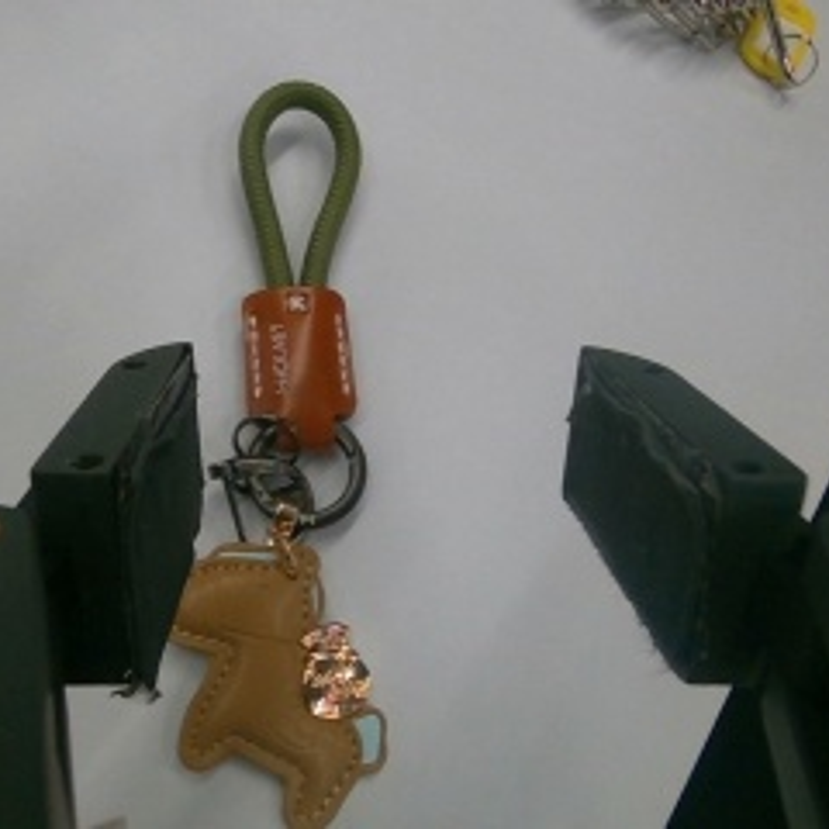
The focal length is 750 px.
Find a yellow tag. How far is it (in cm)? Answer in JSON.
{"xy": [768, 39], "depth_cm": 26.1}
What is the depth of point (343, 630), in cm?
16.1
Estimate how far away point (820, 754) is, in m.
0.065
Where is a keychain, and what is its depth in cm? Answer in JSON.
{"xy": [281, 713], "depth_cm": 15.0}
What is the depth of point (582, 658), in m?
0.174
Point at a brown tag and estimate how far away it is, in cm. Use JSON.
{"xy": [295, 319], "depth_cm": 17.9}
